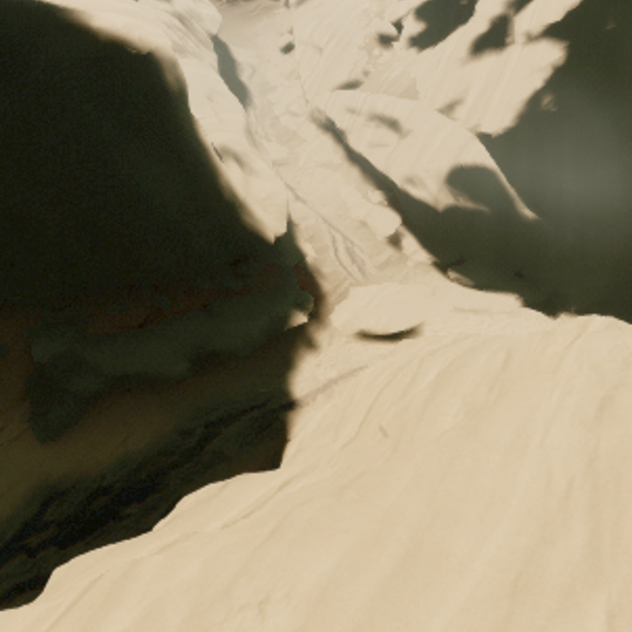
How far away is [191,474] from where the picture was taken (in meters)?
21.8

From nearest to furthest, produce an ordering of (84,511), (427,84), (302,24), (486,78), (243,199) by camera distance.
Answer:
1. (84,511)
2. (243,199)
3. (486,78)
4. (427,84)
5. (302,24)

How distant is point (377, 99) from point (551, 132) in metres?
9.31

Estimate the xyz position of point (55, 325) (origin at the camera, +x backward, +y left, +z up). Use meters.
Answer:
(-22.43, 8.19, -0.04)

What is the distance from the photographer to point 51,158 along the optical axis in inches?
777

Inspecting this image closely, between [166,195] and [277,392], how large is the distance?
25.0 feet

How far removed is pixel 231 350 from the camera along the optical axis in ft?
78.4

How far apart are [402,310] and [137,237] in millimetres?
11624

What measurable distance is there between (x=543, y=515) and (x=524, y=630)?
1799 millimetres

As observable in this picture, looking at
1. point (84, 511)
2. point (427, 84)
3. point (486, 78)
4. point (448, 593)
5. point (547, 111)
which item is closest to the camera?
point (448, 593)

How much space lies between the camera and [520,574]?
9.24m

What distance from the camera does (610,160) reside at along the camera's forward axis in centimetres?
2888

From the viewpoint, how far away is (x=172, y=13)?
35.3m

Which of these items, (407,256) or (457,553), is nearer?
(457,553)

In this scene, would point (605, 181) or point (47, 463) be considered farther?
point (605, 181)

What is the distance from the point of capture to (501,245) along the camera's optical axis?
32.1 m

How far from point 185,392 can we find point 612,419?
49.4 feet

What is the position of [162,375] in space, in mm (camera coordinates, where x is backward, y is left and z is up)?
(-22522, 4795, -1622)

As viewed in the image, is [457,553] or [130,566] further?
[130,566]

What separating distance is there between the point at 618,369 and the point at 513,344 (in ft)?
9.15

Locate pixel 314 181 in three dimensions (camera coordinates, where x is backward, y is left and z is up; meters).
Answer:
(-35.33, 0.02, 7.41)

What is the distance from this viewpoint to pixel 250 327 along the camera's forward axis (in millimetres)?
24646

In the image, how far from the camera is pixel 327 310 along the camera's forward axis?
90.2 ft
